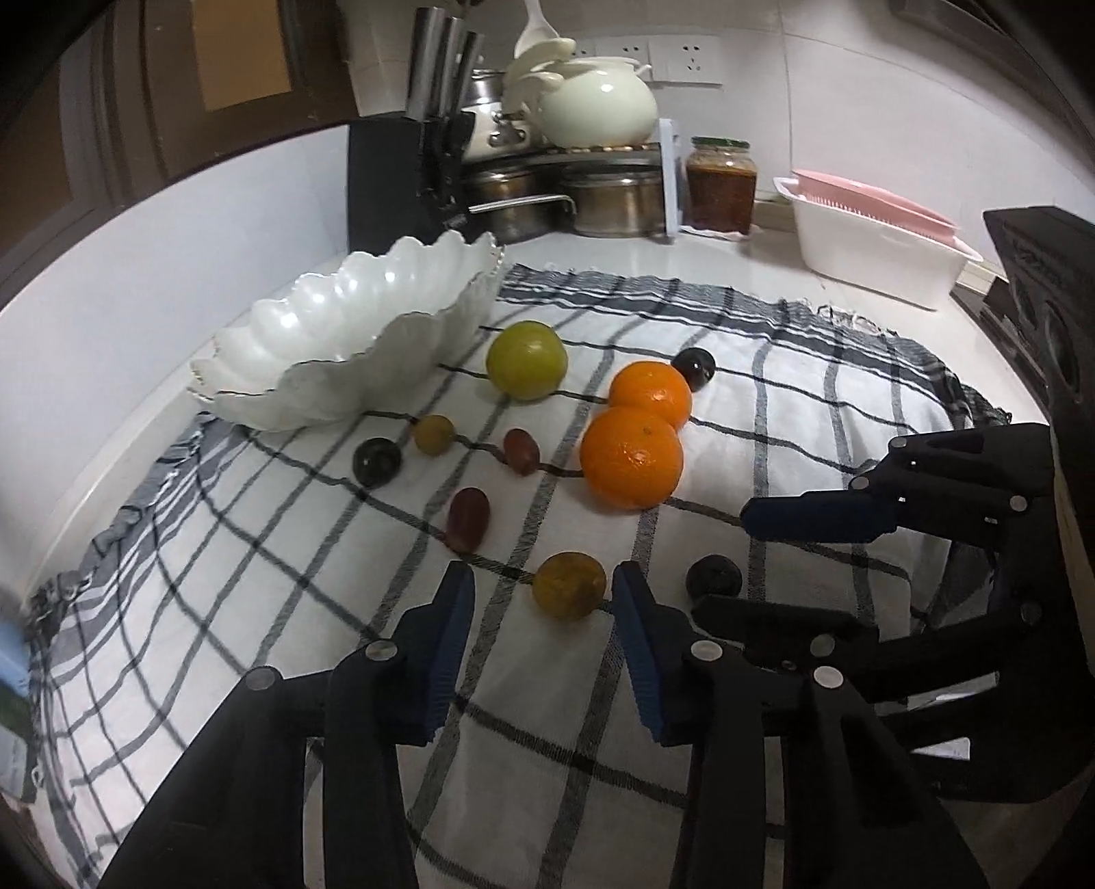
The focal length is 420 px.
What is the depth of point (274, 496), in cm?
23.1
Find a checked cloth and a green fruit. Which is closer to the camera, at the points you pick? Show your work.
Checked cloth: pixel (248, 550), depth ≈ 20.2 cm
Green fruit: pixel (526, 359), depth ≈ 23.2 cm
Depths: 20.2 < 23.2
Closer to the camera: checked cloth
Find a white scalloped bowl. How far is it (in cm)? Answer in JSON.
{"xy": [359, 334], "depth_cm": 36.5}
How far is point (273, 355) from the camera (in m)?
0.34
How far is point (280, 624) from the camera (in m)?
0.17
